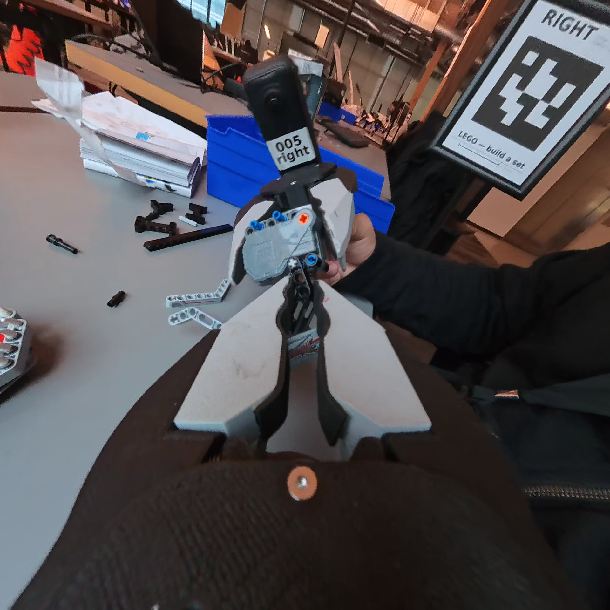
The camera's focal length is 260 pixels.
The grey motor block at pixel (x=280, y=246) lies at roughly 142 mm from the camera.
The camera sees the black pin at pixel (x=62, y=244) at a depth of 219 mm.
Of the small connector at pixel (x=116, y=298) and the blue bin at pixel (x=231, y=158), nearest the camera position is the small connector.
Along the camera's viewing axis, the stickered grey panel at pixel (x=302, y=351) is 150 mm out.
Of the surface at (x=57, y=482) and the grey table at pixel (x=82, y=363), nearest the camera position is the surface at (x=57, y=482).
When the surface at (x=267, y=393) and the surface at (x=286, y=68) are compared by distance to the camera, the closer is the surface at (x=267, y=393).
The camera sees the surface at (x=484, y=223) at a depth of 4773 mm.
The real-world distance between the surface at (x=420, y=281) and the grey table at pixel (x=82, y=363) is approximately 332 mm.
